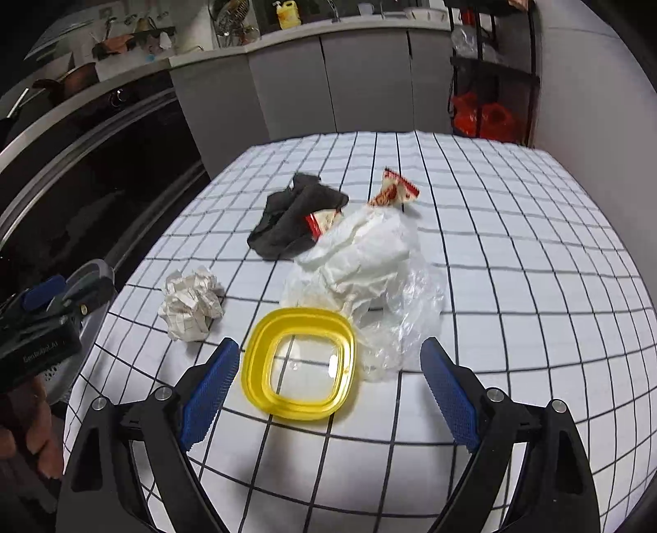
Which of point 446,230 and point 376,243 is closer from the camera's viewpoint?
point 376,243

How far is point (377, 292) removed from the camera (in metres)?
0.157

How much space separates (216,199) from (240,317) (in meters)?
0.250

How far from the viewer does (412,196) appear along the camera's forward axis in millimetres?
230

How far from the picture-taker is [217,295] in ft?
0.720

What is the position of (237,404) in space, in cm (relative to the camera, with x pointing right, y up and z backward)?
(-6.4, -8.7, -15.1)

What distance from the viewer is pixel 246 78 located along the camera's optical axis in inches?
32.21

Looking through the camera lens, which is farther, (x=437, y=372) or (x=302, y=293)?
(x=302, y=293)

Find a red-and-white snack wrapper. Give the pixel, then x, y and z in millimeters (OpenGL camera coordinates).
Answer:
(394,193), at (62, 82, -225)

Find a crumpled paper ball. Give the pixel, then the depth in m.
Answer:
[191,301], 0.170 m

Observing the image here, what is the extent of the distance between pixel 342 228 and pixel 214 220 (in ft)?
0.733

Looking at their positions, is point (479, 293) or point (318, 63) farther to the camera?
point (318, 63)

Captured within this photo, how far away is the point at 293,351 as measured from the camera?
6.78 inches

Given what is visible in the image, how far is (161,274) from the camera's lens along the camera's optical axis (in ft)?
0.852

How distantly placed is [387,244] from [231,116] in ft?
3.349

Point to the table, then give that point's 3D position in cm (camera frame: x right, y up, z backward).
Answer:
[513,230], at (19.9, 5.4, -21.6)

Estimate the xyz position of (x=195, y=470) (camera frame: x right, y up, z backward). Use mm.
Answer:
(-93, -132, -118)

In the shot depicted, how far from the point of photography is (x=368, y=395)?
14.5cm

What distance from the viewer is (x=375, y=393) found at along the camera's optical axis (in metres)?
0.144

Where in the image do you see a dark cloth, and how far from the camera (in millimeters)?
[292,217], 217 millimeters

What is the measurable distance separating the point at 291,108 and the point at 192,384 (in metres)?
1.237

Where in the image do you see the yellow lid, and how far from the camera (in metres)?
[300, 369], 0.163 metres
